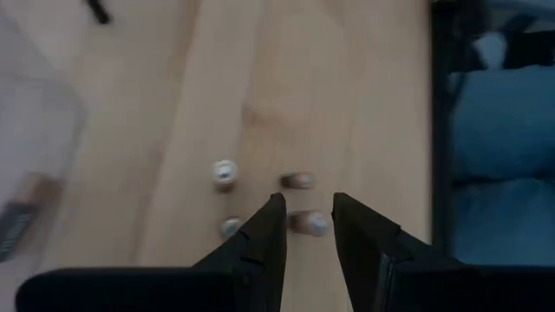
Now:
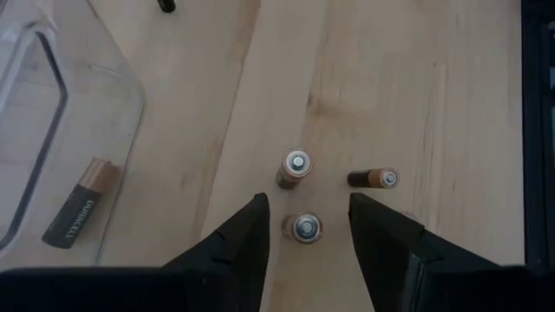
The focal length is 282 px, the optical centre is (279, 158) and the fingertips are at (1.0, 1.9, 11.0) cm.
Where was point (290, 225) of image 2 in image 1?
[219, 227]
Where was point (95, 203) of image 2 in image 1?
[34, 215]
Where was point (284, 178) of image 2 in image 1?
[217, 184]
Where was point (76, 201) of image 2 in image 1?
[11, 215]
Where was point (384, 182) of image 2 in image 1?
[303, 184]
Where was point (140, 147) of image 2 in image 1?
[78, 160]
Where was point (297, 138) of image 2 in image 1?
[233, 144]
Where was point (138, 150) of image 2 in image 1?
[76, 162]
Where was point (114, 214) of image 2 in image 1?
[54, 225]
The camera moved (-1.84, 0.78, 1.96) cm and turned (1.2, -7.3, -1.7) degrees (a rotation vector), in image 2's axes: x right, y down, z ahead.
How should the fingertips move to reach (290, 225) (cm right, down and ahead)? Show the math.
In image 1: (219, 227)
Lens distortion: small
Corrected for the turn = (219, 227) rotated by (-1.2, 7.3, 1.7) degrees = (253, 231)
Parallax in x = 253 - 290 = -37 px
Pixels from centre = 253 - 279 = -26 px
Depth = (focal length * move right - pixels from centre * move ahead) / parallax = (282 * (-1.84) - (-26) * 1.96) / (-37) = (-518.88 - (-50.96)) / (-37) = -467.92 / (-37) = 12.6 cm
Right of the camera = (x - centre x) * depth / focal length = (290 - 279) * 12.6 / 282 = 0.5 cm
Down from the camera = (y - centre y) * depth / focal length = (225 - 158) * 12.6 / 282 = 3.0 cm
Offset = (right, down, depth) - fingertips = (0.5, 3.0, 12.6) - (1.0, 1.9, 11.0) = (-0.5, 1.1, 1.6) cm
Would the fingertips close on that exact spot? maybe
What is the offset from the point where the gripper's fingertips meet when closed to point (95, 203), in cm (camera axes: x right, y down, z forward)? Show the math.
In image 1: (34, 215)
Lens distortion: small
Corrected for the turn = (34, 215) rotated by (-1.2, 7.3, 1.7) degrees = (89, 209)
Parallax in x = 89 - 95 = -6 px, too small to triangulate
Estimated depth: about 15.4 cm
Right of the camera: about -10.2 cm
Down from the camera: about 2.5 cm
Offset = (right, down, depth) - fingertips = (-10.2, 2.5, 15.4) - (1.0, 1.9, 11.0) = (-11.2, 0.6, 4.4) cm
Would the fingertips close on that exact spot? no
